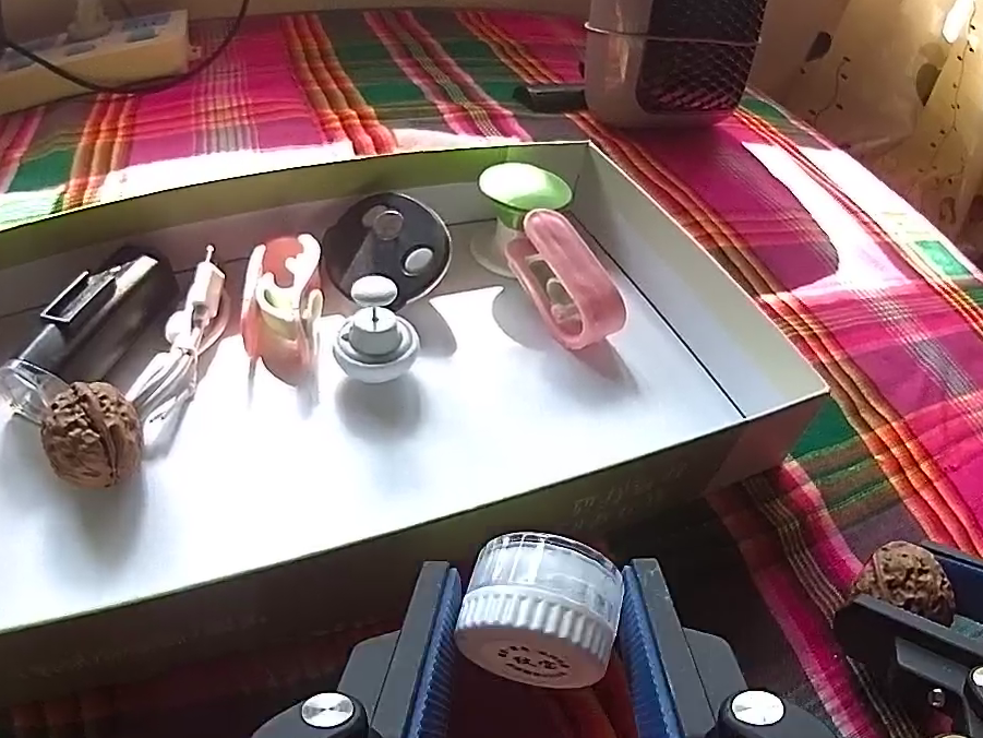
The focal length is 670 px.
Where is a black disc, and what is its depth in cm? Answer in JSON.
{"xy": [385, 237], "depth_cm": 21.2}
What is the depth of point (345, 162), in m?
0.22
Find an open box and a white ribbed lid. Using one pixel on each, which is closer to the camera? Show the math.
Open box: pixel (755, 420), depth ≈ 17.1 cm
White ribbed lid: pixel (537, 625), depth ≈ 10.2 cm
Comparison: 10.2 < 17.1
Answer: white ribbed lid
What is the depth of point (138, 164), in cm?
26.0
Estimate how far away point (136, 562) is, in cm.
14.4
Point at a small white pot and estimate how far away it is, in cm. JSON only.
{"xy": [376, 346], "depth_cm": 18.9}
